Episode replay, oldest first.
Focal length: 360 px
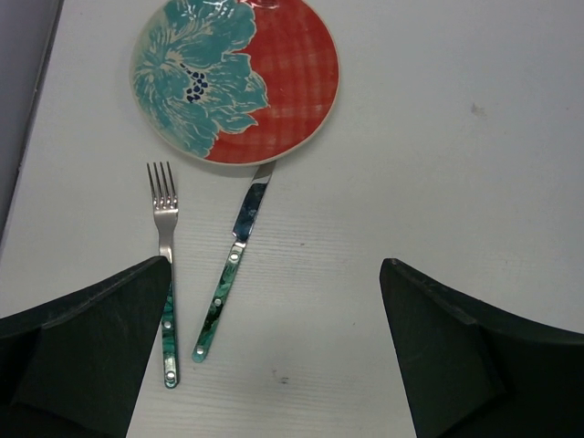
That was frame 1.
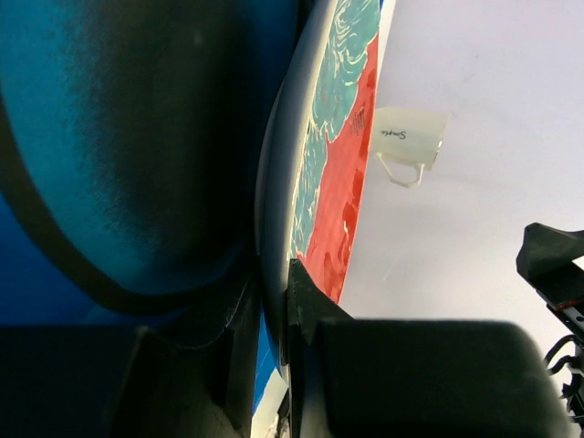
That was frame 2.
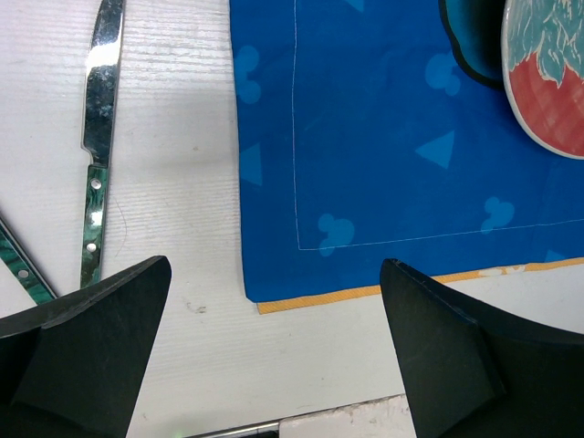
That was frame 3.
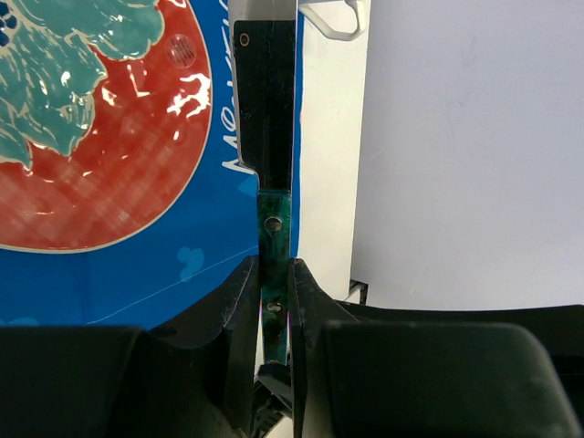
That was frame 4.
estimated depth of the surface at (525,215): 56.9 cm
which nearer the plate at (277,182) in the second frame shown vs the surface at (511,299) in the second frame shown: the plate at (277,182) in the second frame shown
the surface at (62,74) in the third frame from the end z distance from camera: 6.2 cm
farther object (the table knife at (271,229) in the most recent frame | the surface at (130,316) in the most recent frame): the surface at (130,316) in the most recent frame
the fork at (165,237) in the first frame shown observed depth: 35.2 cm
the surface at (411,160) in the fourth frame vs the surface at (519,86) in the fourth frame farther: the surface at (411,160) in the fourth frame
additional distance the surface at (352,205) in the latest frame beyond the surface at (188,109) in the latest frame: 35.4 cm
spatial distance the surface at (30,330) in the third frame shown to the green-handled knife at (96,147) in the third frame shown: 18.7 cm
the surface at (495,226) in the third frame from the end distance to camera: 68.3 cm
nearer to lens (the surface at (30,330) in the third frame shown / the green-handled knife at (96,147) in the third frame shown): the surface at (30,330) in the third frame shown
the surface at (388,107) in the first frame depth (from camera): 39.2 cm
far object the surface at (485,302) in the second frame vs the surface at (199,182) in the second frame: the surface at (485,302) in the second frame
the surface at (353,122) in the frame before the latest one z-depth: 26.3 cm
